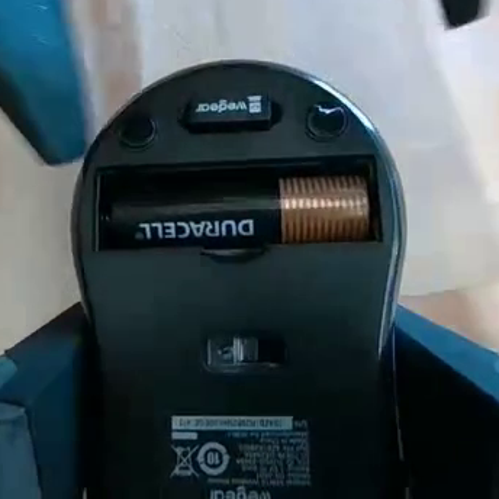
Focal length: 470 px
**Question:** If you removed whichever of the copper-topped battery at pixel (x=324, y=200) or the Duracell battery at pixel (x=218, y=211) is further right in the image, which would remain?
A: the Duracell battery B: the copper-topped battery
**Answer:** A

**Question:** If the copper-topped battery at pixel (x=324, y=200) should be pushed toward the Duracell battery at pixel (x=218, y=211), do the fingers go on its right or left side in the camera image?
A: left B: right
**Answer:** B

